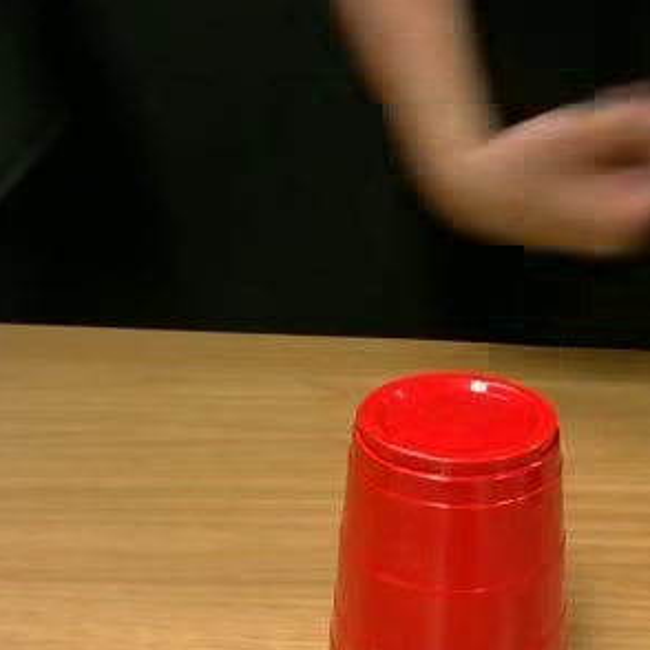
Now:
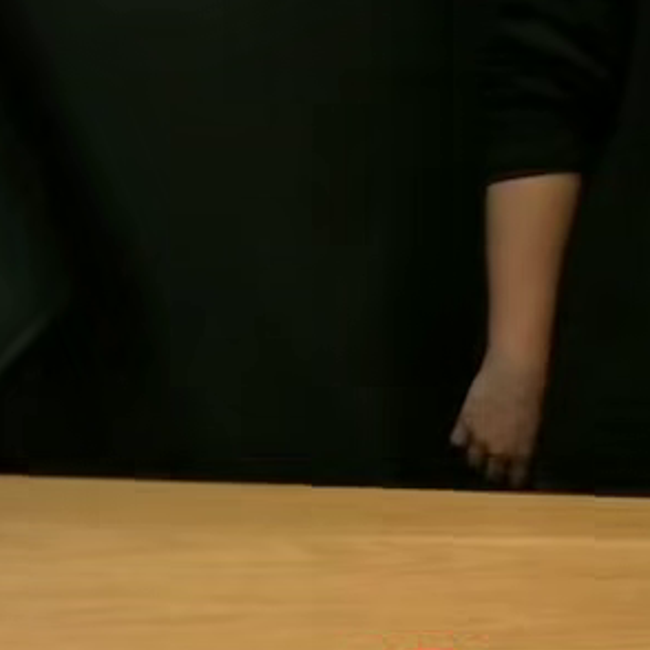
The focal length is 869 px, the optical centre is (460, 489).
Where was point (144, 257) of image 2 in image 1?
[143, 96]
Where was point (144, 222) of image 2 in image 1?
[144, 55]
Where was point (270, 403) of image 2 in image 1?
[279, 269]
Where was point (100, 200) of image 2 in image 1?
[95, 28]
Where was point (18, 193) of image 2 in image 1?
[5, 13]
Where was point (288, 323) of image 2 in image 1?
[299, 176]
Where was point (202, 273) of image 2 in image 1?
[206, 115]
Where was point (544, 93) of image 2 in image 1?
out of view
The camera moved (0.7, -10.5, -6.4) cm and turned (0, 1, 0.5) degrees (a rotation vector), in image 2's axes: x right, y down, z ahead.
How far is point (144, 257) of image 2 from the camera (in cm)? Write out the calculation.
In image 1: (143, 96)
Lens distortion: small
With the camera's turn undone = (143, 96) rotated by (0, -1, -0.5) degrees = (122, 96)
Parallax in y = 96 - 257 = -161 px
Pixels from centre = 96 - 489 = -393 px
Depth = (focal length × move down - pixels from centre × move ahead) / parallax = (869 × (-10.5) - (-393) × (-6.4)) / (-161) = (-9124.5 - 2515.2) / (-161) = -11639.7 / (-161) = 72.3 cm
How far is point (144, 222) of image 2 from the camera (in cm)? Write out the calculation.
In image 1: (144, 55)
Lens distortion: small
With the camera's turn undone = (144, 55) rotated by (0, -1, -0.5) degrees = (123, 55)
Parallax in y = 55 - 222 = -167 px
Pixels from centre = 55 - 489 = -434 px
Depth = (focal length × move down - pixels from centre × move ahead) / parallax = (869 × (-10.5) - (-434) × (-6.4)) / (-167) = (-9124.5 - 2777.6) / (-167) = -11902.1 / (-167) = 71.3 cm
